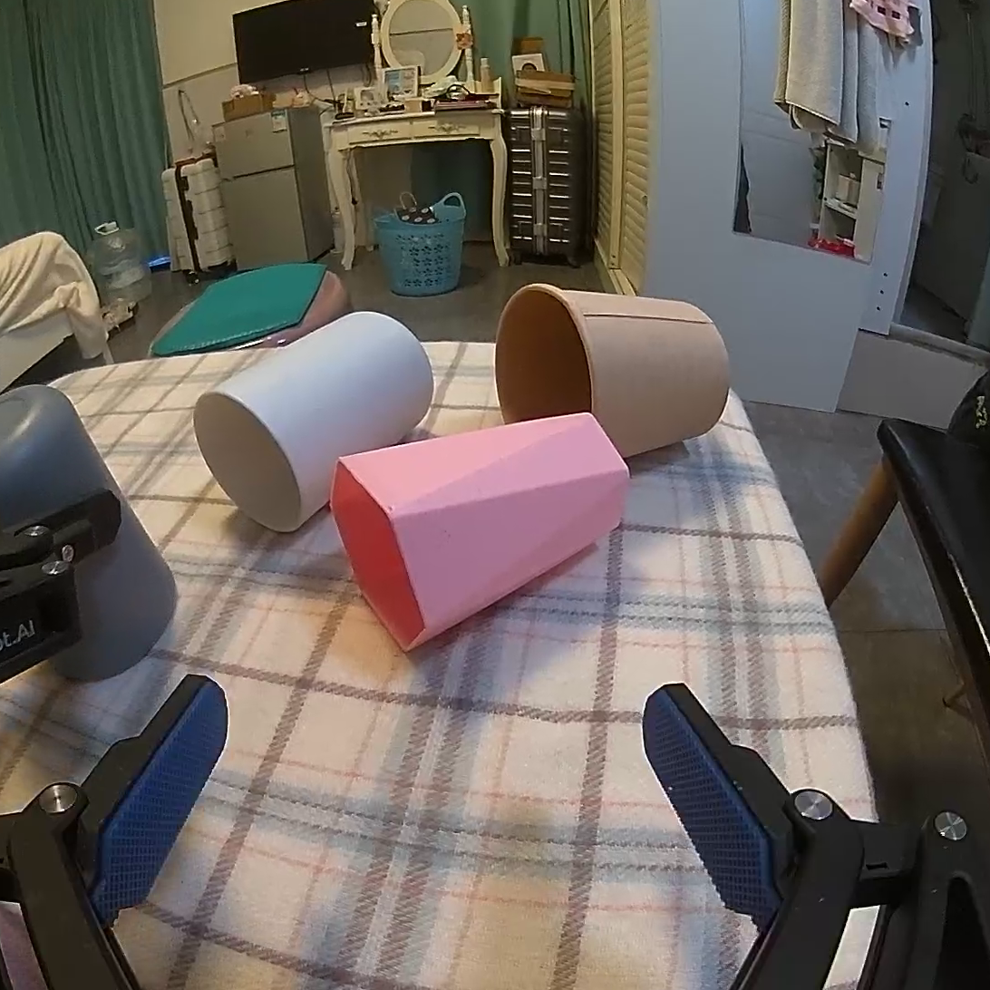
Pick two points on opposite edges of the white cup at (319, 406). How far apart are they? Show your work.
True size ≈ 11.3 cm
Edges: (220, 485), (412, 333)
Apparent size = sqrt((412 - 220)^2 + (485 - 333)^2) = 245 px
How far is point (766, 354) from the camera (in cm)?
118.3
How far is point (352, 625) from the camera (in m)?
0.202
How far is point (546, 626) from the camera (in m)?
0.194
